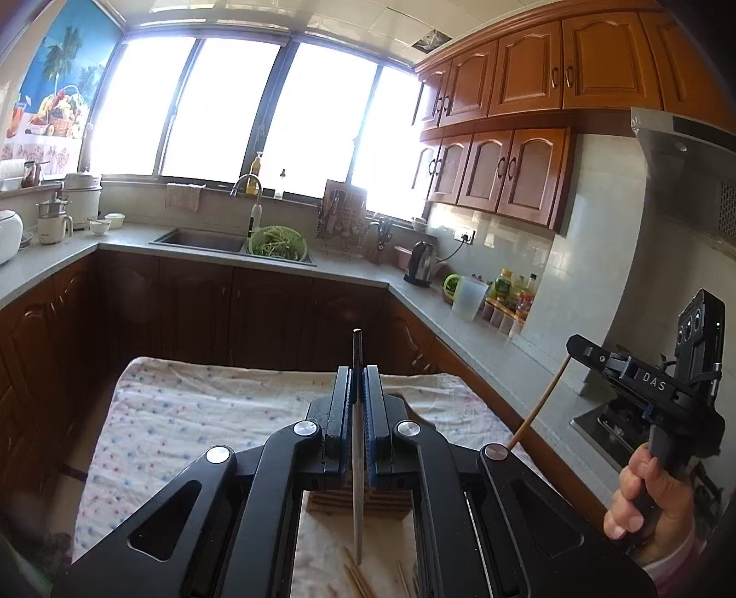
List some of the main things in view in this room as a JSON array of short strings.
["windows", "sink", "faucet", "green basket", "electric kettle", "cupboards", "range hood", "patterned tablecloth", "black gripper", "hand"]
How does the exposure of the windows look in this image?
Overexposed, almost pure white
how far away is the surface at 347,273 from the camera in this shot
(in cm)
133.1 cm
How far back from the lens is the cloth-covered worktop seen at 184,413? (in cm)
39.1 cm
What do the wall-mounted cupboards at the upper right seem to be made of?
They seem to be made of reddish-brown wood.
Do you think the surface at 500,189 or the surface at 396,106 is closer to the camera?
the surface at 500,189
